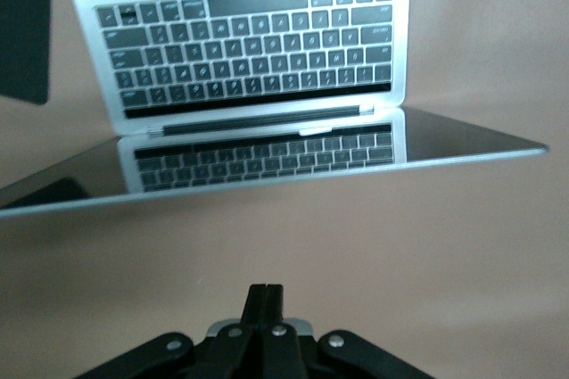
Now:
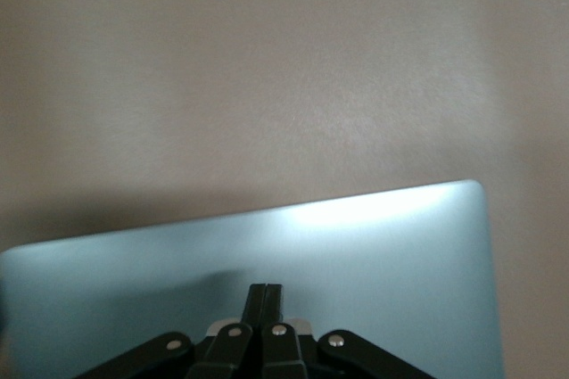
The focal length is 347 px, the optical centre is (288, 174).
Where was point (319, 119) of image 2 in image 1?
out of view
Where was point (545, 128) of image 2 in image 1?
out of view
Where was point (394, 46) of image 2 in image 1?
out of view
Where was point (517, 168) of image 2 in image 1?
out of view
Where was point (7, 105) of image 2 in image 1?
out of view
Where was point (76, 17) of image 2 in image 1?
out of view
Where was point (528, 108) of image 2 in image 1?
out of view
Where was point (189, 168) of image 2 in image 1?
out of view
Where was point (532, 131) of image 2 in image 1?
out of view
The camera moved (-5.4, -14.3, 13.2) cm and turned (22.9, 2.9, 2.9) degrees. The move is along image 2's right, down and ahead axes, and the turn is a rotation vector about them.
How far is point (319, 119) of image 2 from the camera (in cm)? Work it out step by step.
In image 1: out of view, so can't triangulate
Depth by eye ≈ 22.2 cm
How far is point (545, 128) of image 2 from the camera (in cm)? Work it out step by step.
In image 1: out of view, so can't triangulate
Depth by eye ≈ 24.6 cm
